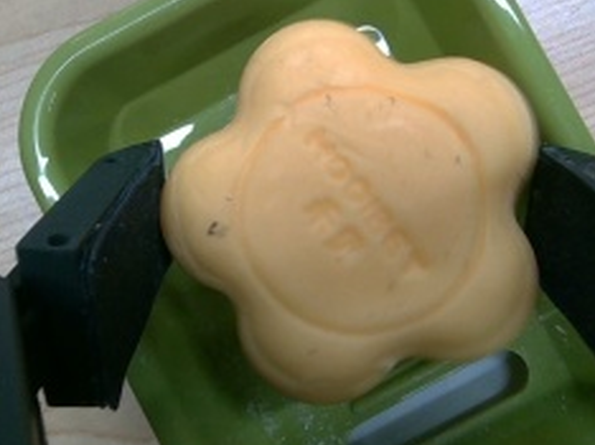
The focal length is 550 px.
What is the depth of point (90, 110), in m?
0.110
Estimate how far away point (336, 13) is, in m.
0.115
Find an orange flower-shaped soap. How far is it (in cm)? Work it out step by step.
Location: (352, 204)
Endpoints: (350, 26), (350, 400)
Span in the image = 400 - 26 = 374 px
Real span: about 5.3 cm
Distance from the camera = focal length * real span / span in the image = 550 * 5.3 / 374 = 7.8 cm
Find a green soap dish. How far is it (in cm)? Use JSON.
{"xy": [136, 85], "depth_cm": 11.7}
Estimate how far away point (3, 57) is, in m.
0.138
